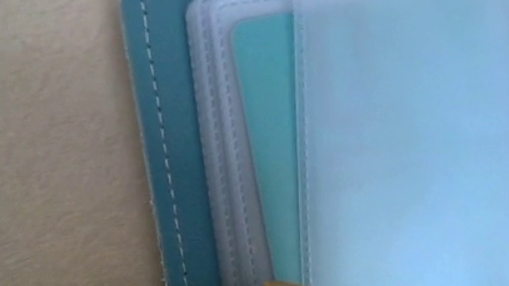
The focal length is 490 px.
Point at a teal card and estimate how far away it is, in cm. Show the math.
Pixel: (263, 38)
Opposite edges: (262, 17), (270, 253)
Apparent span = √((270 - 262)² + (253 - 17)²) = 236 px
Actual span ≈ 4.5 cm
Distance from the camera = focal length × actual span / apparent span = 490 × 4.5 / 236 = 9.3 cm
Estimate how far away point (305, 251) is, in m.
0.096
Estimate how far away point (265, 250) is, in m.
0.094
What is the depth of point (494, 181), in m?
0.109
